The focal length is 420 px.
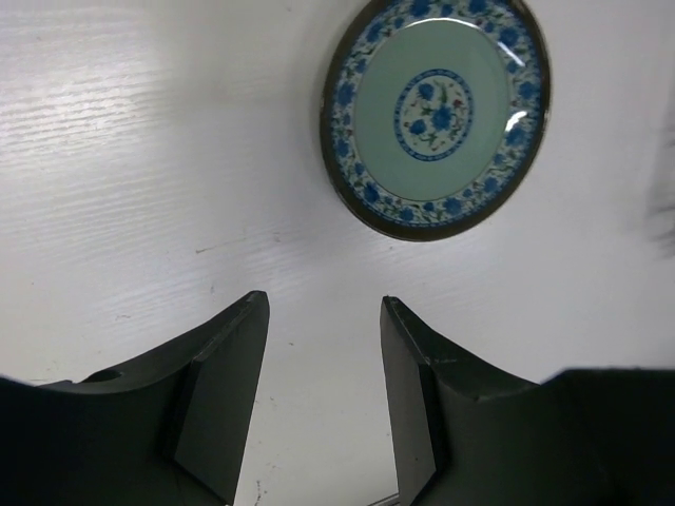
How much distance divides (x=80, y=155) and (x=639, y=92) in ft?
1.193

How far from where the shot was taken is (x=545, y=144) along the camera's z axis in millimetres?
288

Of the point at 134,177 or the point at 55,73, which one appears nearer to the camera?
the point at 55,73

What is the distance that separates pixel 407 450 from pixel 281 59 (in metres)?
0.197

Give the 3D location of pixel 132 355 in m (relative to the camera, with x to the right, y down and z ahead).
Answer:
(-0.128, 0.062, 0.257)

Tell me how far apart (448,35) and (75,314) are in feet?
0.862

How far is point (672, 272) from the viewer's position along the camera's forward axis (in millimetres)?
390

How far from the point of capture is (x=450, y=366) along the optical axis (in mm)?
82

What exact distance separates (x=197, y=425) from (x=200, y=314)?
7.37 inches

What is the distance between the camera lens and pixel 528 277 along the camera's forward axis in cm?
33.5

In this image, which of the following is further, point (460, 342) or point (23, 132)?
point (460, 342)

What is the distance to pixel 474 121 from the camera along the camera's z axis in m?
0.254

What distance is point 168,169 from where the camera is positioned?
220 millimetres

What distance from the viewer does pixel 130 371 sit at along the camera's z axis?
0.078 meters

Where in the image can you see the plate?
[436,114]

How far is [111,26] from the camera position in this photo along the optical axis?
0.618 feet

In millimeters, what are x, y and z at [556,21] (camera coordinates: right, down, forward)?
(136, -146, 254)

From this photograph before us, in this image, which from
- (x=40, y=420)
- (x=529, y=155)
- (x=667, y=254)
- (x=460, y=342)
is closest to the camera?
(x=40, y=420)
